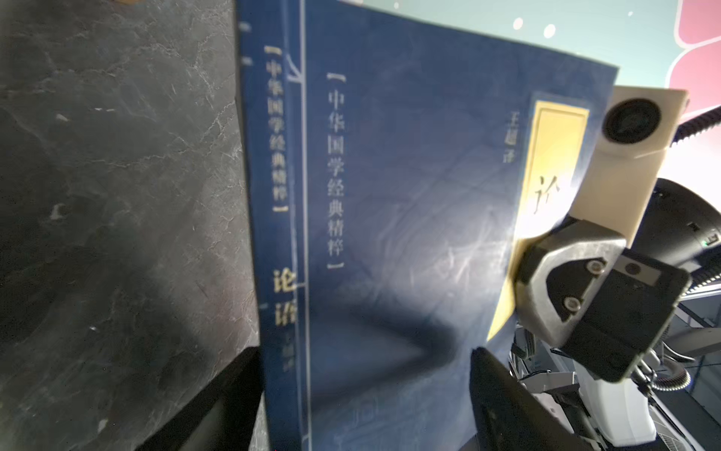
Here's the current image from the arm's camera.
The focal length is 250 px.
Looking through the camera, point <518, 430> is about 2.5 in away.
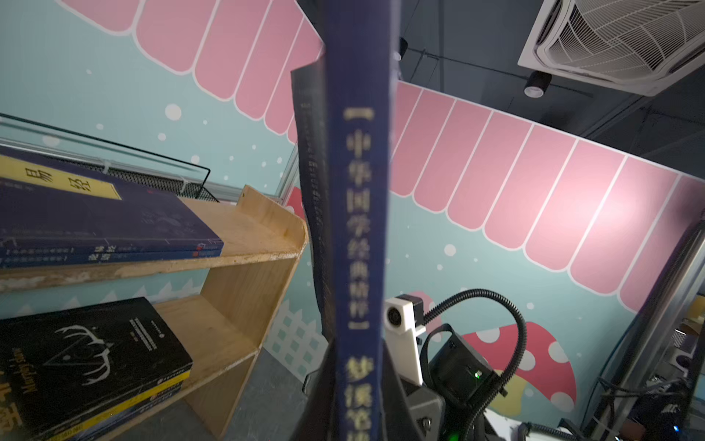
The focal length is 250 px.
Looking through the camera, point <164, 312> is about 19.0 in away.
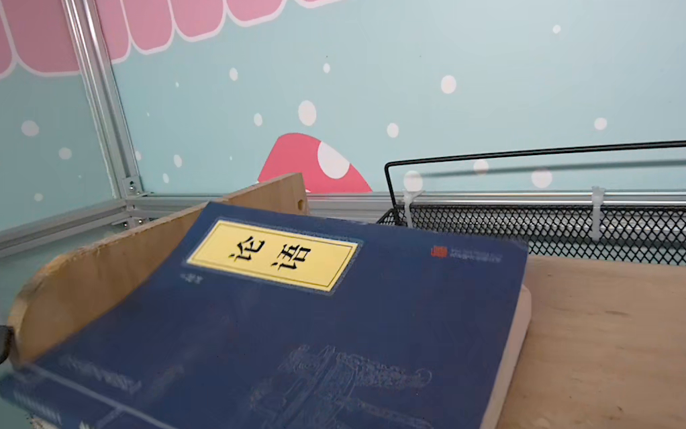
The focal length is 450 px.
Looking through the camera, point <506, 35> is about 15.2 in away.
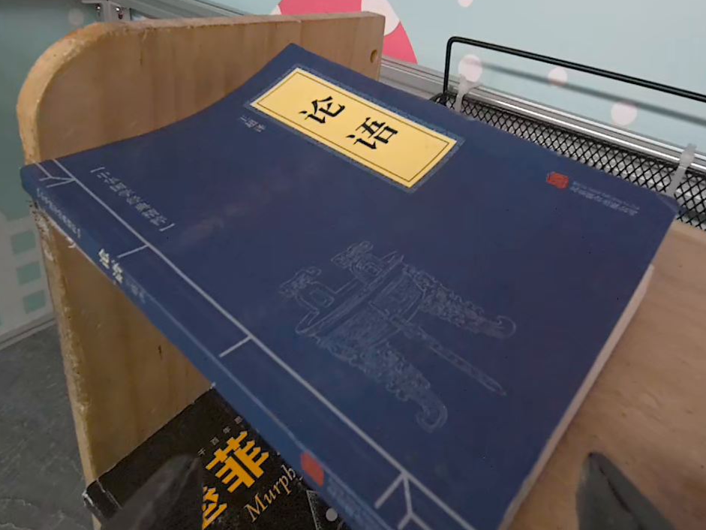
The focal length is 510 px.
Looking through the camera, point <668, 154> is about 12.4 in away.
